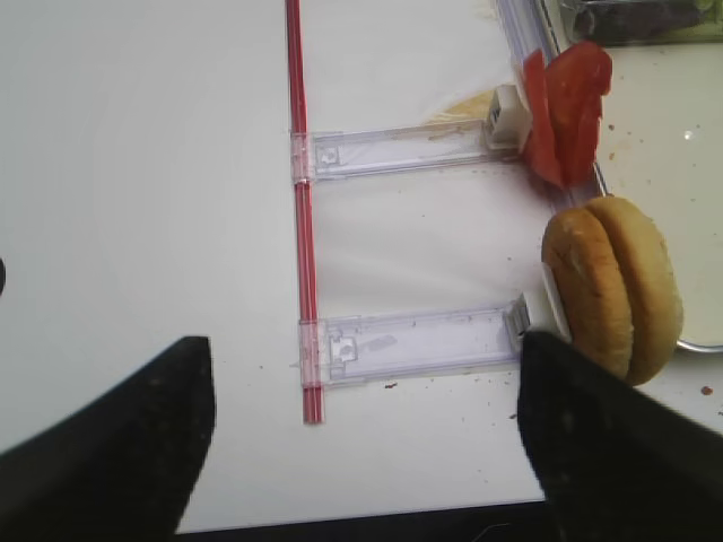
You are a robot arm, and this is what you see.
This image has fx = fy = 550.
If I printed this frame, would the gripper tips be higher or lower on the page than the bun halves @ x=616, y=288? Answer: lower
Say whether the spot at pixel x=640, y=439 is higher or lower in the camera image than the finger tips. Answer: lower
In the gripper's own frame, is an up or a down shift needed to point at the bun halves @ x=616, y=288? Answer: down
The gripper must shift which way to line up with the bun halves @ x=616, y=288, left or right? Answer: right
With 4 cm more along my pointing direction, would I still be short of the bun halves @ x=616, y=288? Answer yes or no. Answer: yes
